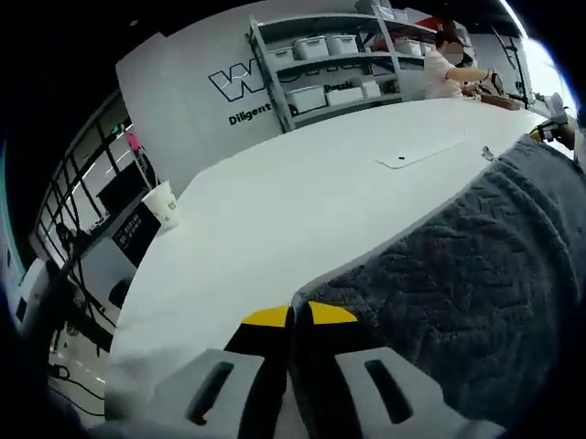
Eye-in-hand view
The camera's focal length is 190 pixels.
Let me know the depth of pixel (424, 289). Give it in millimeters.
The depth is 93 mm.
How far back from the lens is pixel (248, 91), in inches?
Around 75.5 in.
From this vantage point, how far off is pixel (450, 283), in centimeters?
Roughly 8.7 cm.
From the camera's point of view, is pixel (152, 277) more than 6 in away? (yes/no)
yes
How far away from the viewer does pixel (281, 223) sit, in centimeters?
The camera is 21.5 cm from pixel (281, 223).
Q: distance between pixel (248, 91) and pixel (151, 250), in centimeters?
The distance is about 231.3 cm.
